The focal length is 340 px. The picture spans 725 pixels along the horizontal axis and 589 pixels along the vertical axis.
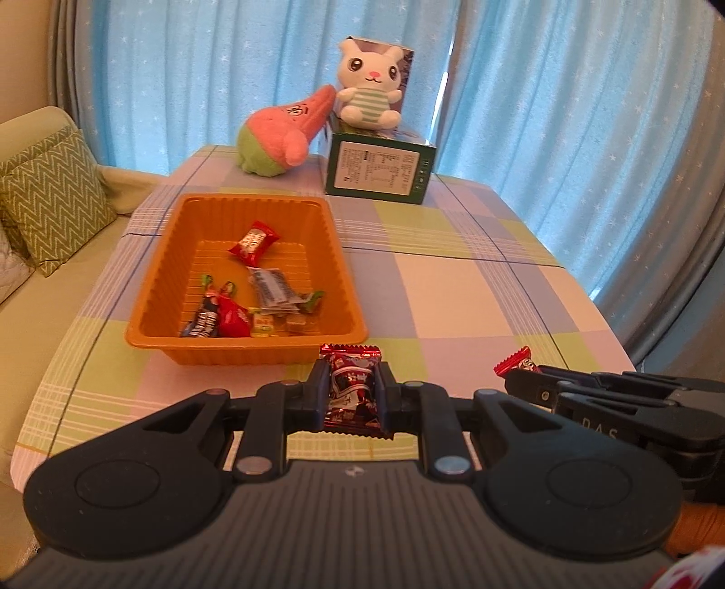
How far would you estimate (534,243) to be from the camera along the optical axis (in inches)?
26.16

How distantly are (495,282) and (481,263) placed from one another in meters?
0.050

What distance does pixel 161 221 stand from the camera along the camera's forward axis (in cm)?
47.6

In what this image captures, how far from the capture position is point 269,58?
2.582ft

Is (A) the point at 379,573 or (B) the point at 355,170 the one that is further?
(B) the point at 355,170

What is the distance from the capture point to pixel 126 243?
423 millimetres

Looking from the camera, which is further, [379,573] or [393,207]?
[393,207]

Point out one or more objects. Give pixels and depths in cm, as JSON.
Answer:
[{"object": "green box", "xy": [381, 172], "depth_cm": 62.7}, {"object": "orange tray", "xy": [159, 290], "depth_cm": 30.3}, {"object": "table", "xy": [476, 290], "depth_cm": 49.4}, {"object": "pink plush", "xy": [286, 132], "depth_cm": 61.0}, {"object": "white plush rabbit", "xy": [369, 86], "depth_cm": 55.0}, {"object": "dark red candy", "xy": [351, 390], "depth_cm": 13.9}]

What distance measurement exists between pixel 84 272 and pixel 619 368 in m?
1.308

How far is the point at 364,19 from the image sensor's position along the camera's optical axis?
71.5 cm

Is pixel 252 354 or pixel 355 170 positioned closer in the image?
pixel 252 354

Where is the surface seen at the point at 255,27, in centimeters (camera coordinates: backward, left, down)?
(-71.6, 27.6, -72.6)

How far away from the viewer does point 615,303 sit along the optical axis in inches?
44.11

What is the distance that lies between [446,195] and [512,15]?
1.926ft

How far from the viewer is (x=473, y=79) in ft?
2.572

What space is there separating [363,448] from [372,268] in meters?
0.269

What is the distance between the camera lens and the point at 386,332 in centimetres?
39.6

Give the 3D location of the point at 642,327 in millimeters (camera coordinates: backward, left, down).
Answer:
(-1035, -1212, 173)
